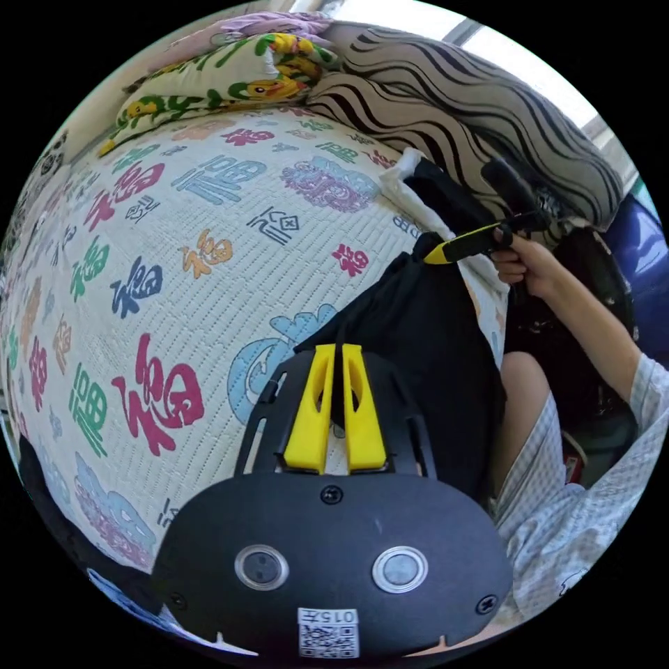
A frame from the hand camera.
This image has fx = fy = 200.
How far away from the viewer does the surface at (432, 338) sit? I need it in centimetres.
about 25.1cm
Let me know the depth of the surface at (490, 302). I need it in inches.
about 14.1in
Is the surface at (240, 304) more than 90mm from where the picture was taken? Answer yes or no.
yes
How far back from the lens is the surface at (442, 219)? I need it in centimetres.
about 33.4cm
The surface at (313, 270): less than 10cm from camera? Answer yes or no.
no
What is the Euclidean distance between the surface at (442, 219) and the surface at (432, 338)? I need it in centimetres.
about 28.3cm
